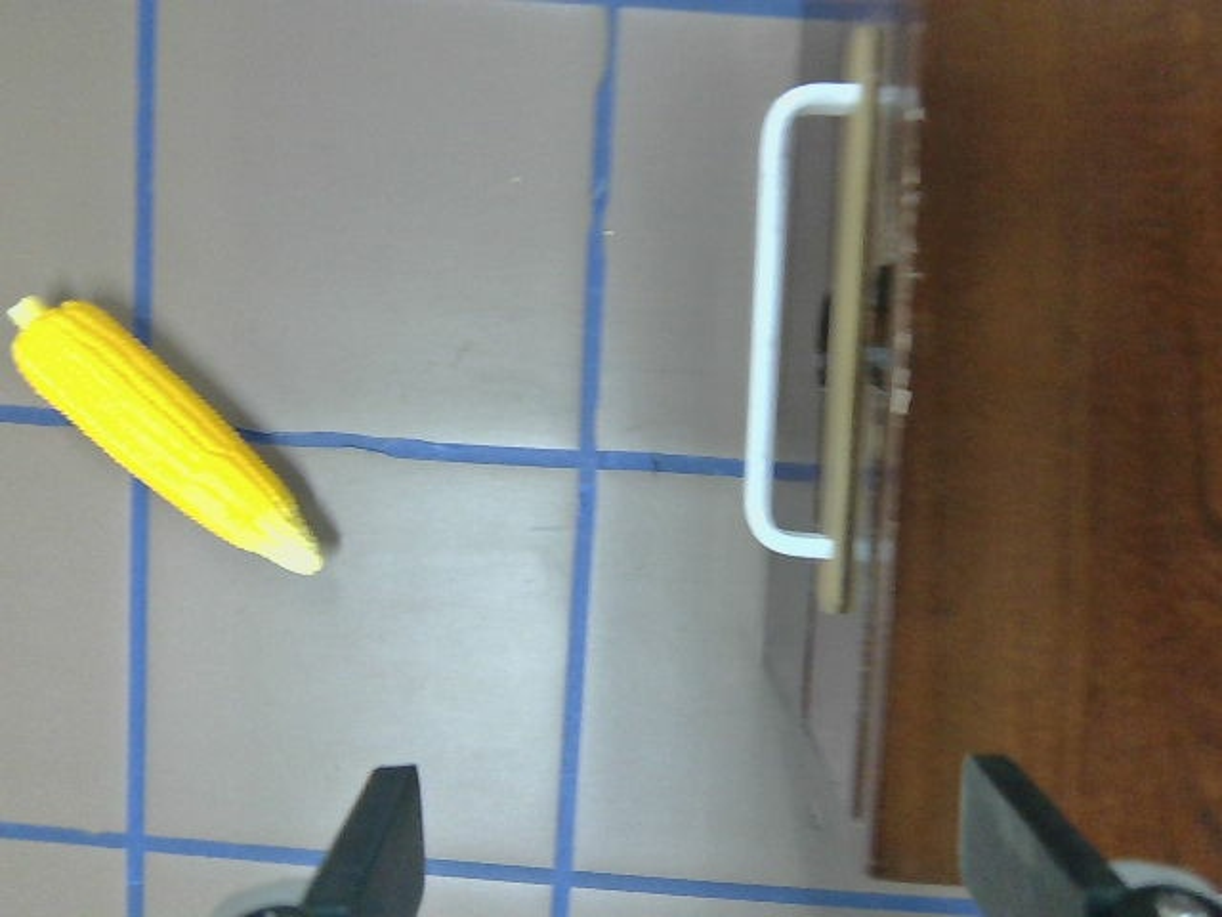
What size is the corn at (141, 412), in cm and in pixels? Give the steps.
Physical size ≈ 20.3 cm
Endpoints: (18, 305), (320, 569)
Size in the image = sqrt((320 - 18)^2 + (569 - 305)^2) = 401 px
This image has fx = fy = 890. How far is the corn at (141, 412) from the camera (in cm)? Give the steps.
Distance from the camera = focal length * physical size / size in the image = 890 * 20.3 / 401 = 45.1 cm
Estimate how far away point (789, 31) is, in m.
0.458
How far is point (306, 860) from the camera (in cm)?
50.1
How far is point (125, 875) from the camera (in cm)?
50.3
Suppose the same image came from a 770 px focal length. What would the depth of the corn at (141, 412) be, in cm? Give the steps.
Distance from the camera = focal length * physical size / size in the image = 770 * 20.3 / 401 = 39.0 cm
